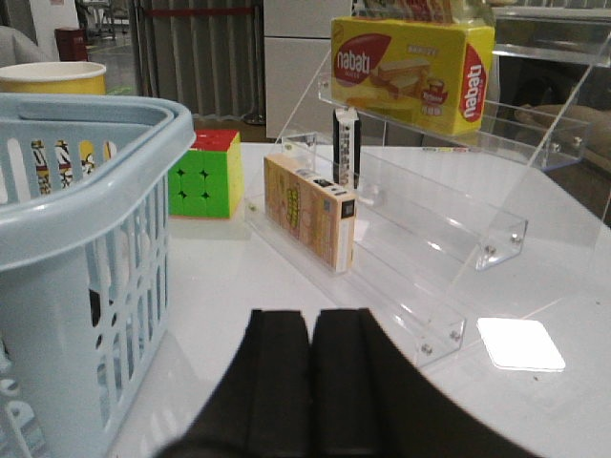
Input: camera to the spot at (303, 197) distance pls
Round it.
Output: 50 centimeters.
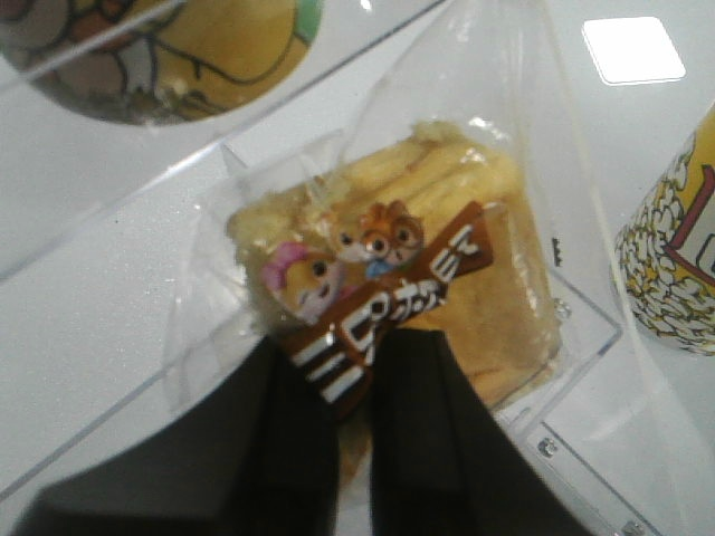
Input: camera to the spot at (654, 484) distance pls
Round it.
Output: 25 centimeters.
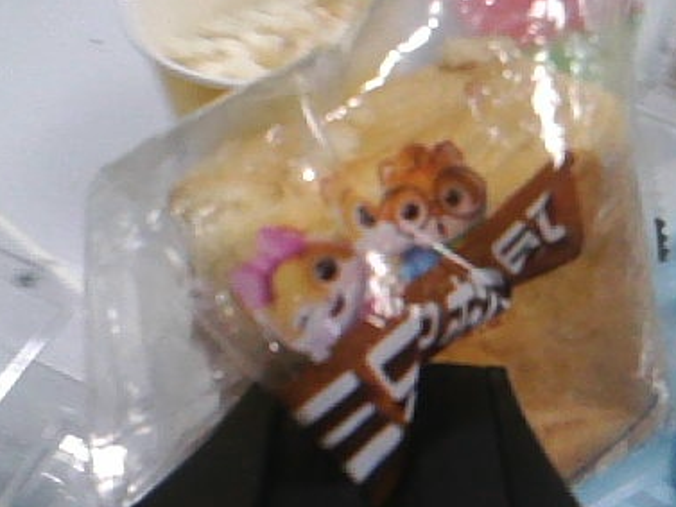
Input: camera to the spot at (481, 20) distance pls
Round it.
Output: 12 centimeters.
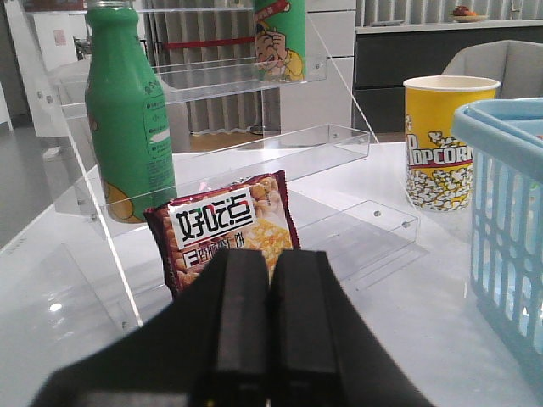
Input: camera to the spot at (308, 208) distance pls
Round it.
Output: 63 centimeters.
